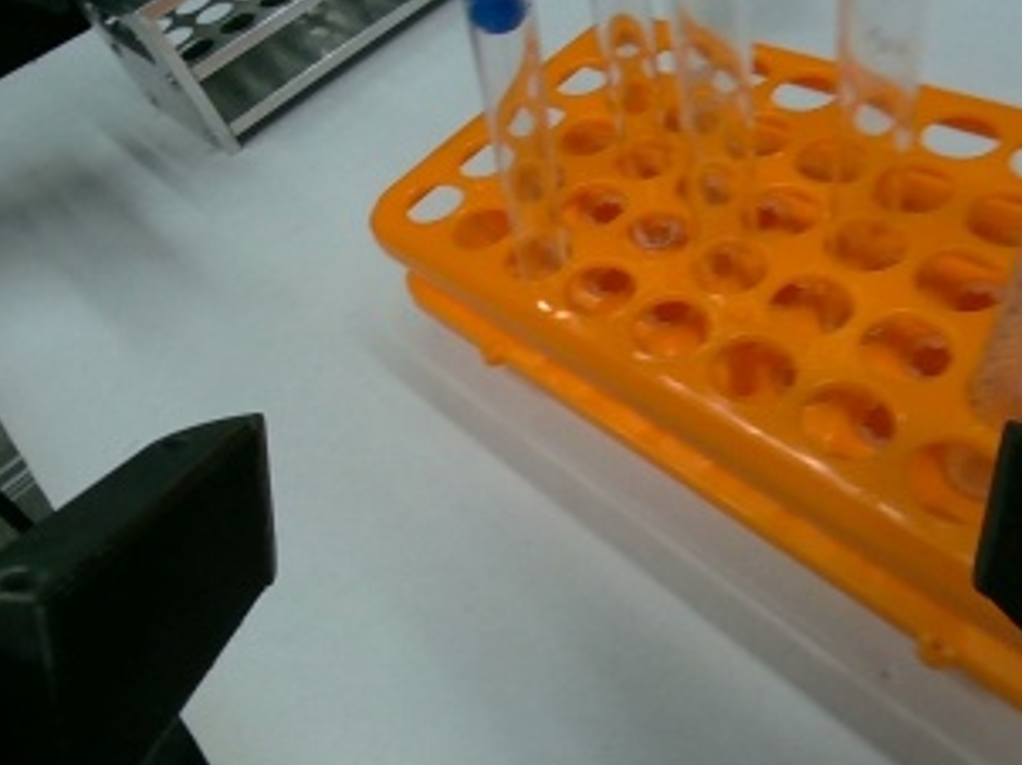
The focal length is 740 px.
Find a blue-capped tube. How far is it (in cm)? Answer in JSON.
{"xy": [536, 157], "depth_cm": 17.0}
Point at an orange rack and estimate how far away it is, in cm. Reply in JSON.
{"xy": [766, 357], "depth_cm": 16.2}
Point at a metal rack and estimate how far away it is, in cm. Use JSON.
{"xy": [228, 42], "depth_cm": 33.3}
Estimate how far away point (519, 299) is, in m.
0.187
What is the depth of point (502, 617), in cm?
18.9
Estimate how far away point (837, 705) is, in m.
0.159
